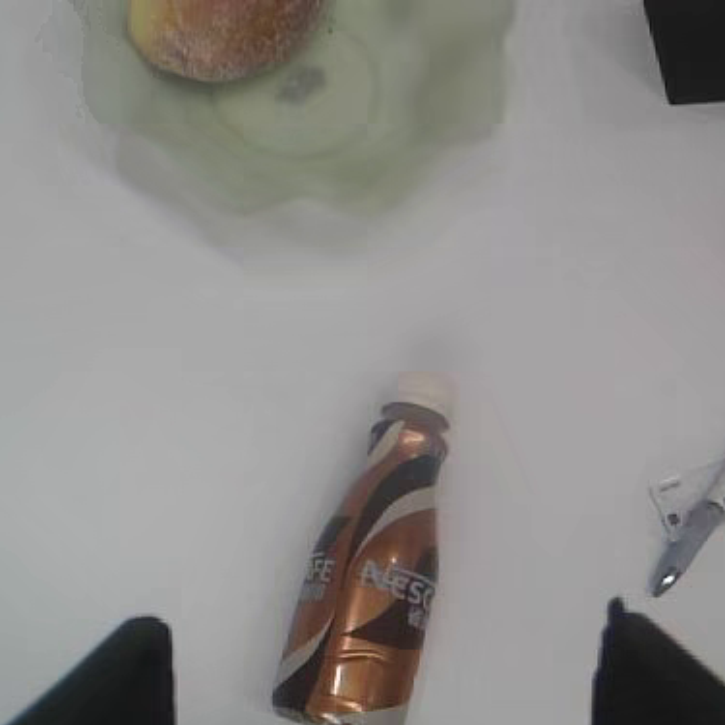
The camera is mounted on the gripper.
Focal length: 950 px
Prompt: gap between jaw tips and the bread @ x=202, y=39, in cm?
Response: around 42.1 centimeters

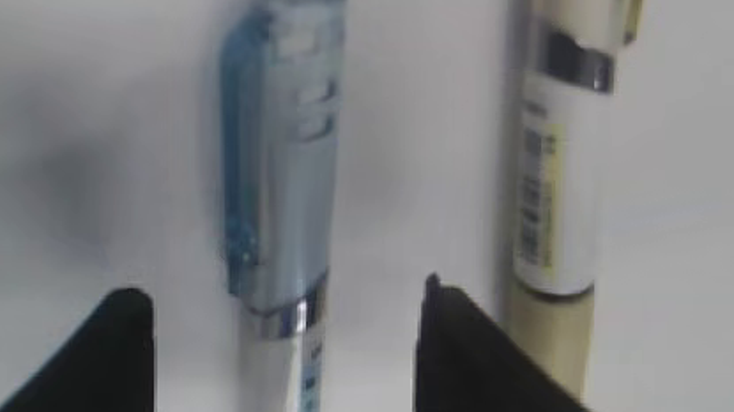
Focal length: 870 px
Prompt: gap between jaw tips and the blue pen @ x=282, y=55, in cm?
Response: around 4.2 centimeters

